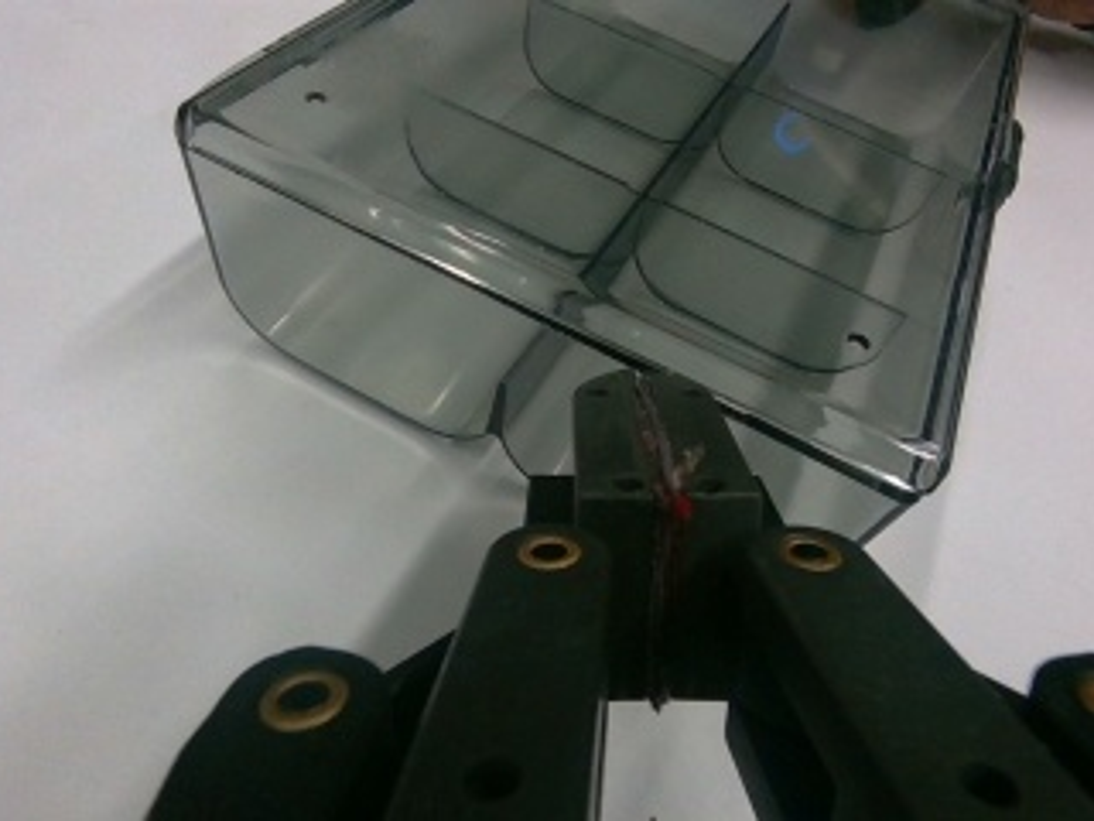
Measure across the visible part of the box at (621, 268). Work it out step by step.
True size ≈ 13.4 cm
Endpoints: (220, 268), (982, 268)
Size in the image = 982 - 220 = 762 px
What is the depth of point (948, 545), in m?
0.150
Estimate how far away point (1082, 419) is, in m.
0.179
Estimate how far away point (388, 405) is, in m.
0.144
